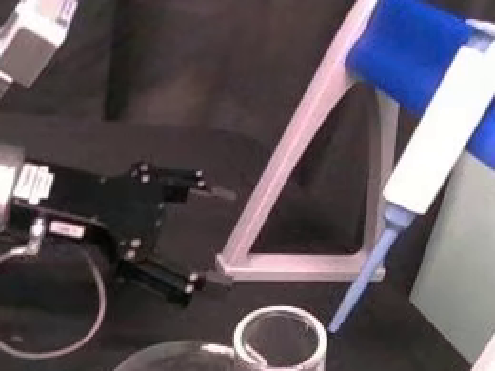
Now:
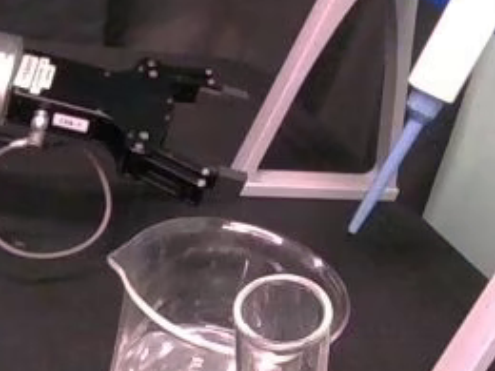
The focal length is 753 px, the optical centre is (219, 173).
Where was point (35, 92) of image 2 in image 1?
[33, 202]
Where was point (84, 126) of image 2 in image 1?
[80, 232]
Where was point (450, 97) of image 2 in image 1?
[422, 209]
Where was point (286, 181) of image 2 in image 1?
[276, 265]
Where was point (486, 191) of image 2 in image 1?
[477, 258]
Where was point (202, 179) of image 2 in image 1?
[190, 285]
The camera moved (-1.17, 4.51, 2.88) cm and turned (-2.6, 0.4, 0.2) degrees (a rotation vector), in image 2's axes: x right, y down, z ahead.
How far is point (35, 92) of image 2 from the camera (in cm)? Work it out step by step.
Match in image 1: (33, 202)
Lens distortion: small
Without the rotation = (33, 202) rotated by (2.6, -0.4, -0.2) degrees = (28, 168)
Disparity in y = 168 - 92 = 76 px
Pixels from centre = 168 - 173 = -5 px
Depth = (focal length * move down - pixels from centre * move ahead) / disparity = (753 * 4.51 - (-5) * 2.88) / 76 = (3396.03 - (-14.4)) / 76 = 3410.43 / 76 = 44.9 cm
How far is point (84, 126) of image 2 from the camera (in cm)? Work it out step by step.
Match in image 1: (80, 232)
Lens distortion: small
Without the rotation = (80, 232) rotated by (2.6, -0.4, -0.2) degrees = (75, 198)
Disparity in y = 198 - 126 = 72 px
Pixels from centre = 198 - 173 = 25 px
Depth = (focal length * move down - pixels from centre * move ahead) / disparity = (753 * 4.51 - 25 * 2.88) / 72 = (3396.03 - 72) / 72 = 3324.03 / 72 = 46.2 cm
